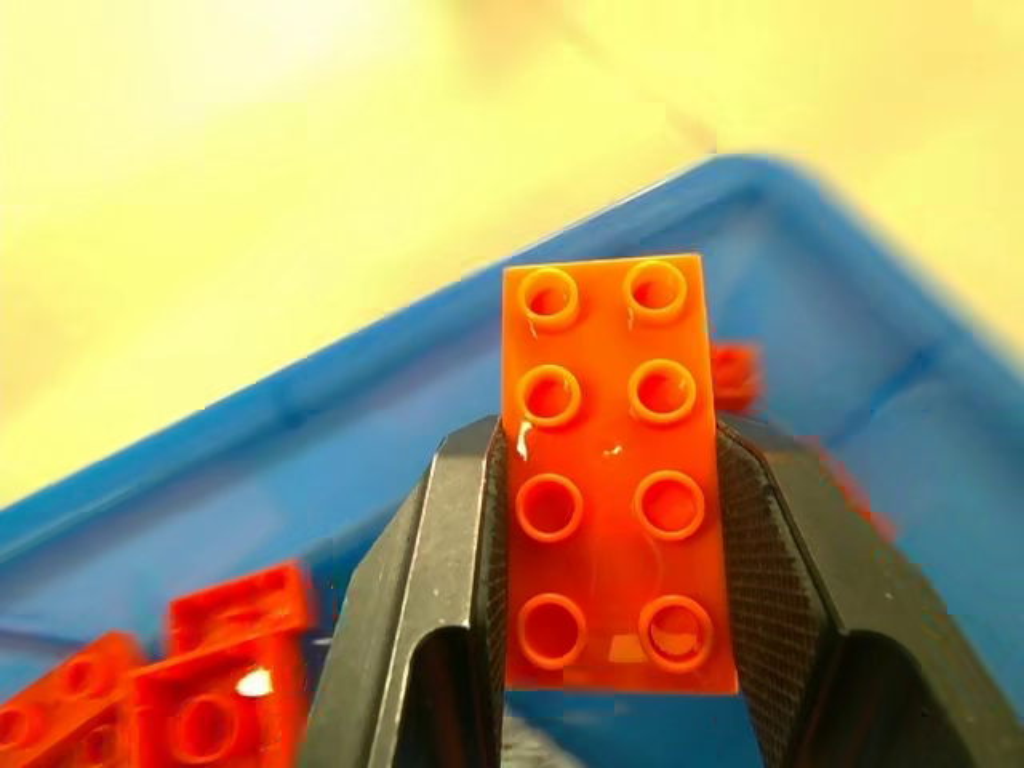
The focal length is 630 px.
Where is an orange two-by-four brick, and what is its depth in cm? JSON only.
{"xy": [610, 480], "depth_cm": 8.6}
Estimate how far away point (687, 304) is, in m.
0.092
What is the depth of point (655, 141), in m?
0.225
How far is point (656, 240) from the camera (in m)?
0.141
